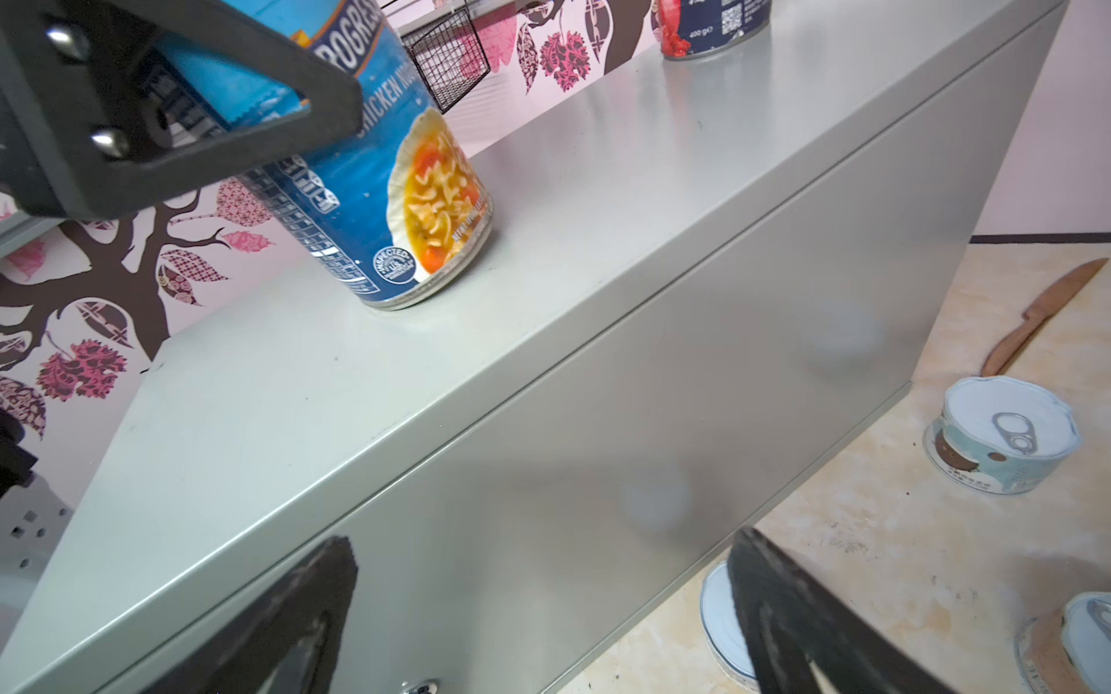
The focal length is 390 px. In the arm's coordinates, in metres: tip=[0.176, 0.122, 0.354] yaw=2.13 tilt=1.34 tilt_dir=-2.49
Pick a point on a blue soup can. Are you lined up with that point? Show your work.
Blue soup can: at (408, 198)
Going straight down, the gripper lands at: (535, 551)
Gap right in the picture ≈ -0.035 m
Gap up in the picture ≈ 0.110 m
Picture right, in the arm's axes = (cos(yaw), sin(yaw)) = (cos(2.13), sin(2.13)) = (-0.531, 0.848)
Picture up, in the arm's axes = (-sin(yaw), cos(yaw)) = (-0.848, -0.531)
Move = gap right * picture right + gap up * picture up = -0.035 * (-0.531, 0.848) + 0.110 * (-0.848, -0.531) = (-0.075, -0.088) m
Target = tip + move = (0.176, 0.122) + (-0.075, -0.088) = (0.101, 0.034) m
Length of the move = sqrt((-0.075)^2 + (-0.088)^2) = 0.116 m
Lined up (within 0.02 m)? 0.116 >= 0.02, so no
